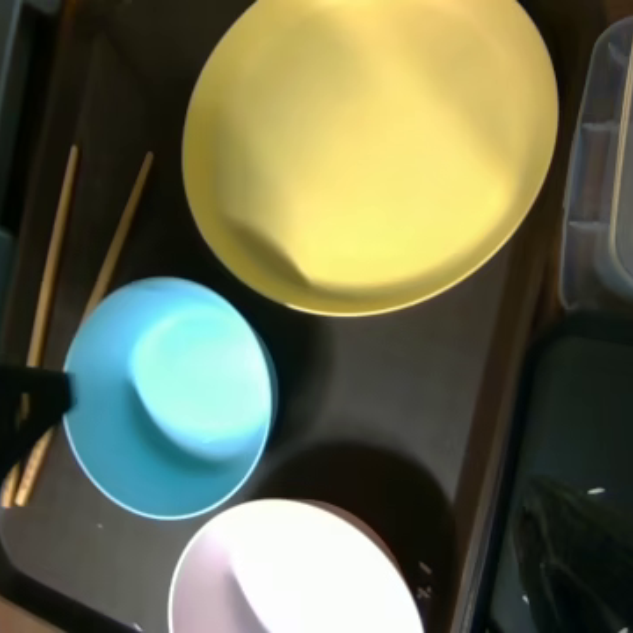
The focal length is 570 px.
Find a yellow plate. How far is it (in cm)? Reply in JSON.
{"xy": [371, 116], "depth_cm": 29.9}
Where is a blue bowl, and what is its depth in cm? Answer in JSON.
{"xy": [167, 366], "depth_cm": 33.4}
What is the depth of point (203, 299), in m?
0.295
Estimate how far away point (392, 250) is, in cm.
29.1
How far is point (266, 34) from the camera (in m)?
0.315
